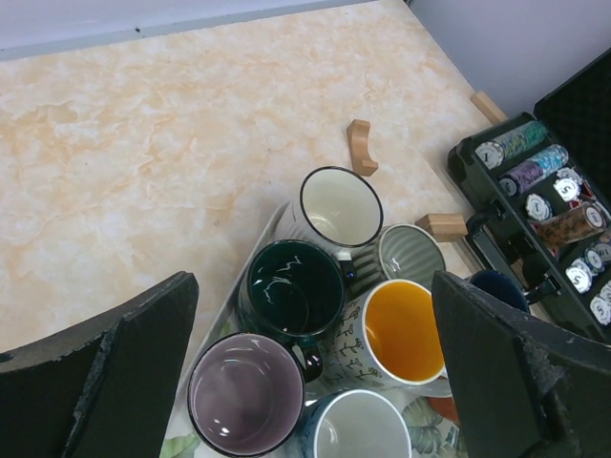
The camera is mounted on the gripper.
In order to align with the orange-lined mug near 400,341, should the arm translate left or right? Reply in plain English.
The orange-lined mug near 400,341? right.
how much to nudge the hand left or right for the leaf-print tray near 426,434
I need it in centimetres. Reply in plain English.
12.0 cm to the right, approximately.
How far forward until the jaws are level with the orange-lined mug near 400,341? I need it in centimetres. Reply in plain English.
Roughly 8.7 cm.
What's the remaining forward stroke to the grey ribbed mug near 403,257? I need it in centimetres. Reply in plain English.
19.9 cm forward.
fingertips to the leaf-print tray near 426,434, forward component along the approach axis only? I need it in centimetres. Reply in plain English.
3.3 cm in the pointing direction.
